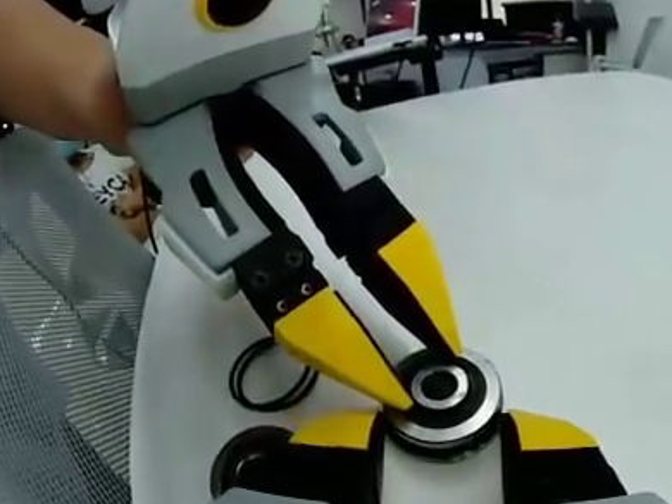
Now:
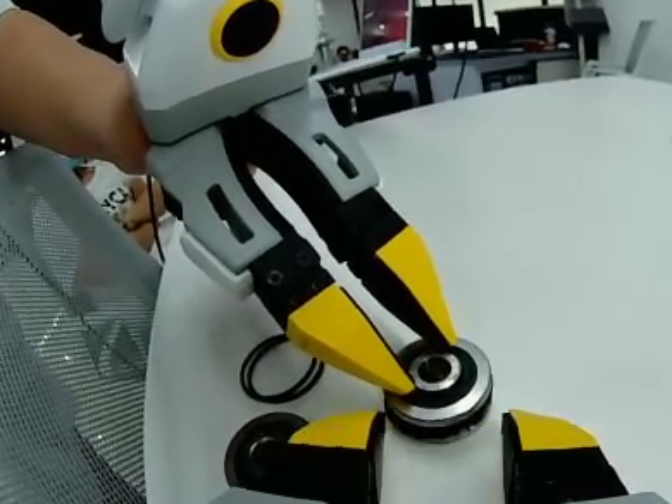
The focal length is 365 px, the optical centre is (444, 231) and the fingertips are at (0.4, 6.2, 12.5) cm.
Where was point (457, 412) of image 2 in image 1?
[462, 433]
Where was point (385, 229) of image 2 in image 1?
[389, 225]
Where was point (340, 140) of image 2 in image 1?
[343, 121]
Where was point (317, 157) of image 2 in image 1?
[318, 140]
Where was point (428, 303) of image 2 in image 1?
[433, 309]
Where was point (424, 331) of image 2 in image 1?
[428, 339]
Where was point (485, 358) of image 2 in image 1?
[495, 373]
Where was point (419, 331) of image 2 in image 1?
[423, 338]
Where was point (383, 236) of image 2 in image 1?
[387, 233]
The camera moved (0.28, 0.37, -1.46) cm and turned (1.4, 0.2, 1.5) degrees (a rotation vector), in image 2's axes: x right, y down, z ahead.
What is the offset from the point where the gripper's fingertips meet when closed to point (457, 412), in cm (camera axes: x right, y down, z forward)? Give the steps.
Same point in image 1: (462, 433)
Lens distortion: too large to triangulate
Depth ≈ 11.6 cm
Right of the camera ≈ 0.5 cm
Down from the camera ≈ 6.3 cm
From the fingertips = (right, down, depth) - fingertips = (0.5, 6.3, 11.6) - (0.4, 6.2, 12.5) = (0.1, 0.1, -0.9) cm
Would closing now pinch that exact spot? yes
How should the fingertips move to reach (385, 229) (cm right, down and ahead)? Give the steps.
Same point in image 1: (389, 225)
Lens distortion: small
Corrected for the turn = (389, 225) rotated by (-1.4, -0.2, -1.5) degrees = (388, 235)
Disparity in y = 235 - 229 = 6 px, too small to triangulate
Depth ≈ 13.8 cm
Right of the camera = (x - centre x) × depth / focal length = (385 - 444) × 13.8 / 365 = -2.2 cm
Down from the camera = (y - centre y) × depth / focal length = (229 - 231) × 13.8 / 365 = -0.1 cm
From the fingertips = (right, down, depth) - fingertips = (-2.2, -0.1, 13.8) - (0.4, 6.2, 12.5) = (-2.6, -6.3, 1.3) cm
Would closing now pinch that exact spot? no
